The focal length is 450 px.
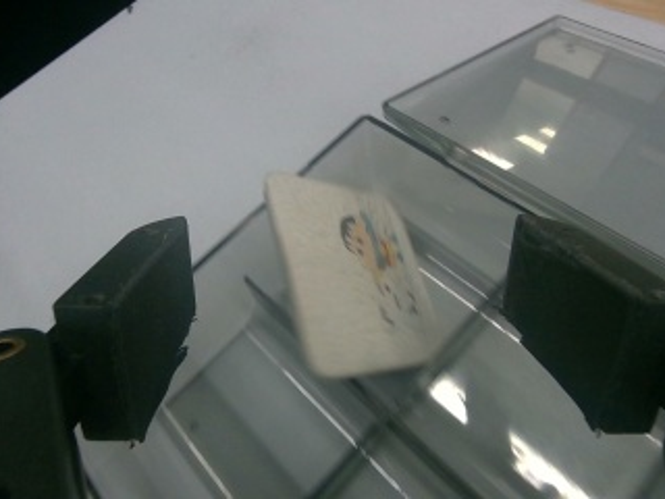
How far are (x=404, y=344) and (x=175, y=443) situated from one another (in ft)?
0.270

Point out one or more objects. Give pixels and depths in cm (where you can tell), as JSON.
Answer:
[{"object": "clear compartmented organiser box", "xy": [541, 437]}, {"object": "small printed card", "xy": [350, 275], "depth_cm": 12.8}]

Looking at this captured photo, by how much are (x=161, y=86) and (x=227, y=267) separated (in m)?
0.126

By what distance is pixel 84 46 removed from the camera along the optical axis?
272 mm

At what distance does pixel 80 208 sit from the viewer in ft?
0.674

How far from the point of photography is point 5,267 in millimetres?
195

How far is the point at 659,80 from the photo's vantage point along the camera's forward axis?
0.621ft

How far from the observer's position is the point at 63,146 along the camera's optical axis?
0.229 m

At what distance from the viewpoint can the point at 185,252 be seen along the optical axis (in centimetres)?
9.5

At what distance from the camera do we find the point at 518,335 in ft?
0.471

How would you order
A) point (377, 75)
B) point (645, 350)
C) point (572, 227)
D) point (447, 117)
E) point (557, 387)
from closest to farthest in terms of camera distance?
point (645, 350)
point (572, 227)
point (557, 387)
point (447, 117)
point (377, 75)

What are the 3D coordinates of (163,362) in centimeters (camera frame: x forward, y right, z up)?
(8.3, -3.1, -2.1)

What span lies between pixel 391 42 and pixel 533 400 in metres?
0.180

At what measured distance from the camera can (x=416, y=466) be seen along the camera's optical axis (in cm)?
12.9

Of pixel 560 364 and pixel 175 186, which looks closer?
pixel 560 364

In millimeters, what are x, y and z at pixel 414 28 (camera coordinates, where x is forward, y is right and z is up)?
(234, 42, 114)

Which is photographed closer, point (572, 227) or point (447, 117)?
point (572, 227)

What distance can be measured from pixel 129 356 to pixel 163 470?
9.4cm
